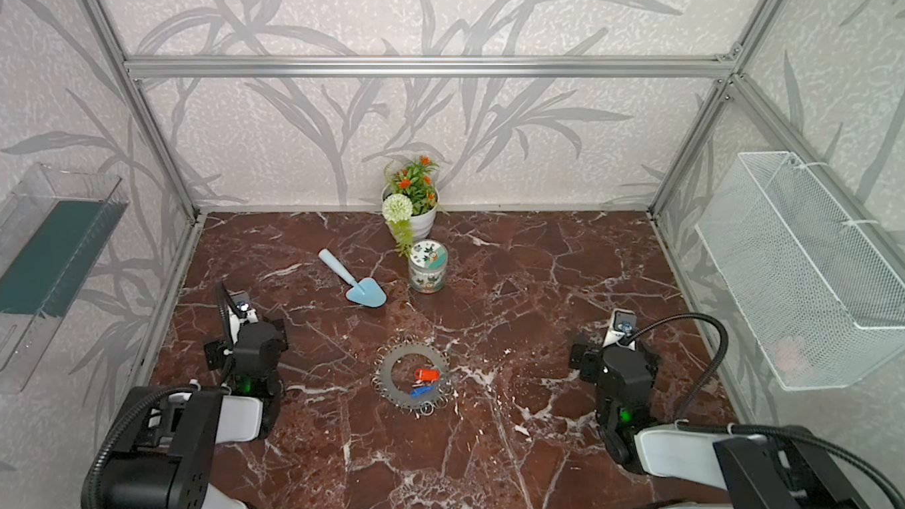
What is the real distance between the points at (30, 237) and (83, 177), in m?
0.173
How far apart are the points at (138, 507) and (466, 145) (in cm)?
94.5
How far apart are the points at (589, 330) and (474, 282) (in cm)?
26.0
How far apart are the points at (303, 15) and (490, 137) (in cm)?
48.1
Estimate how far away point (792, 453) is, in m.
0.496
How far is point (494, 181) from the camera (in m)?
1.233
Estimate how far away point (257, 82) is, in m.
1.019
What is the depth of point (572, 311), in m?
1.053
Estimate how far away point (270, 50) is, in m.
0.966
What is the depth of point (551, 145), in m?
1.157
